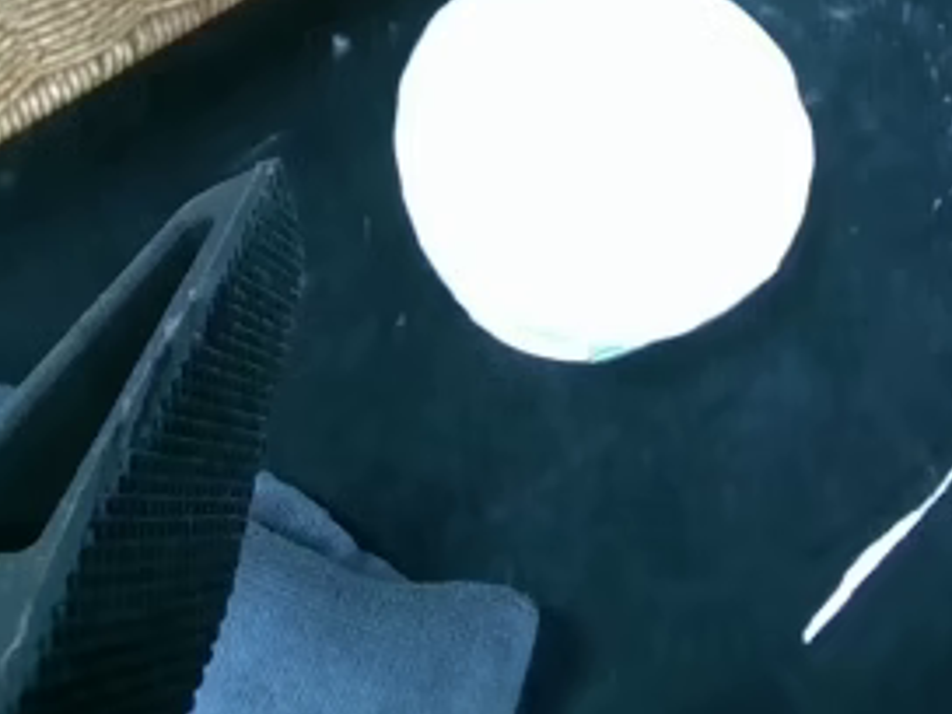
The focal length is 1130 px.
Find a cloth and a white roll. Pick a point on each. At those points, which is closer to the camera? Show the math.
Cloth: pixel (369, 666), depth ≈ 22.3 cm
White roll: pixel (600, 117), depth ≈ 27.8 cm
Compare the depths: 22.3 < 27.8
Answer: cloth
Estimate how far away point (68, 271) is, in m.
0.278
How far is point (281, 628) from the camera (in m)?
0.222
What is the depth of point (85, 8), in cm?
26.3
